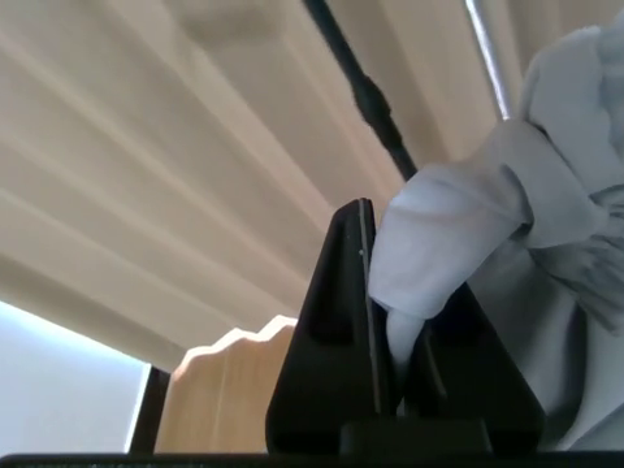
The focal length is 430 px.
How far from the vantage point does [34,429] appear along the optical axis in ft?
4.007

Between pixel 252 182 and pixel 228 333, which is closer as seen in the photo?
pixel 252 182

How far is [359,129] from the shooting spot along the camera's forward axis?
826mm

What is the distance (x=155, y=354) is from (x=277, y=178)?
953 mm

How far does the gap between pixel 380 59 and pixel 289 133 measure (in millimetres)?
218

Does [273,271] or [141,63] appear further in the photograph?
[273,271]

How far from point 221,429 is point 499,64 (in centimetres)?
134.4

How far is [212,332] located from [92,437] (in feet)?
1.515

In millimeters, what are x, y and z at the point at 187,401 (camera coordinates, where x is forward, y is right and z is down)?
(1565, -446, 606)

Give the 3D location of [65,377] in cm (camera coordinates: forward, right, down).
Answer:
(133.1, -74.1, 43.5)

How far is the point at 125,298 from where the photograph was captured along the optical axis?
1.287 metres

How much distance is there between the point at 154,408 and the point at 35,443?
1.284ft

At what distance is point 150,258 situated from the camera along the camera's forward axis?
3.685ft

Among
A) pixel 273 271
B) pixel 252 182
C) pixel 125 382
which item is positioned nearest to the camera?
pixel 252 182

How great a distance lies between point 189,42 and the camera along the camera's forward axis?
671 millimetres

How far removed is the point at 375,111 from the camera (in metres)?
0.485

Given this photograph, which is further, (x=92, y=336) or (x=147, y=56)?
(x=92, y=336)

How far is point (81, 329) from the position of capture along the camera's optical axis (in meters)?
1.354

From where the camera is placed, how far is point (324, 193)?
0.935 meters

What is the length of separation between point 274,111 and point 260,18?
157mm

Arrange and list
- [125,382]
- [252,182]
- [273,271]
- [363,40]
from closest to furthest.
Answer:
[363,40], [252,182], [273,271], [125,382]

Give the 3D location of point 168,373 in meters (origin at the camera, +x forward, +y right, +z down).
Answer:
(1.647, -0.541, 0.531)

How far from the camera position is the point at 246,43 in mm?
690
